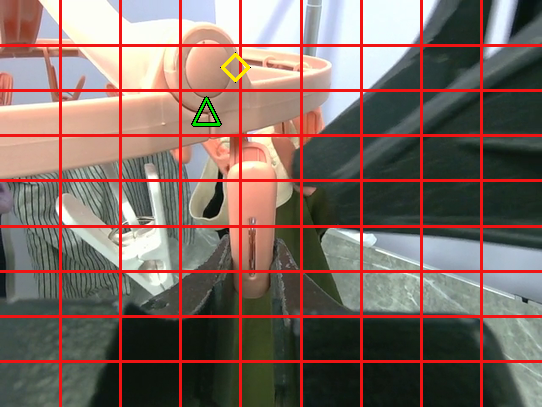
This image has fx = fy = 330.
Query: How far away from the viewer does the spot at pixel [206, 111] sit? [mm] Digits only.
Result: 98
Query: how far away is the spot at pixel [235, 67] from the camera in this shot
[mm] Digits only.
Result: 99
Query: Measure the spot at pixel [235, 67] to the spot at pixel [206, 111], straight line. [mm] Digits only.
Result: 16
